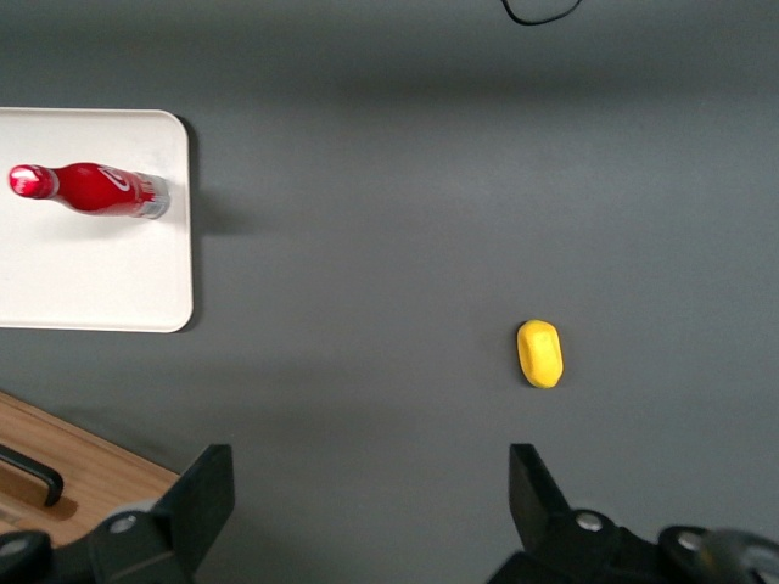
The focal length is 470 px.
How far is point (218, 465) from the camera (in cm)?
12.8
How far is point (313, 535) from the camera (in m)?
0.615
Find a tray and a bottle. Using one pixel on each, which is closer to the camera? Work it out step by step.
Tray: at (77, 270), depth: about 58.0 cm
Bottle: at (95, 189), depth: about 44.7 cm
Depths: 44.7 < 58.0
Closer to the camera: bottle
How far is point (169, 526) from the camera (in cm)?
10.5
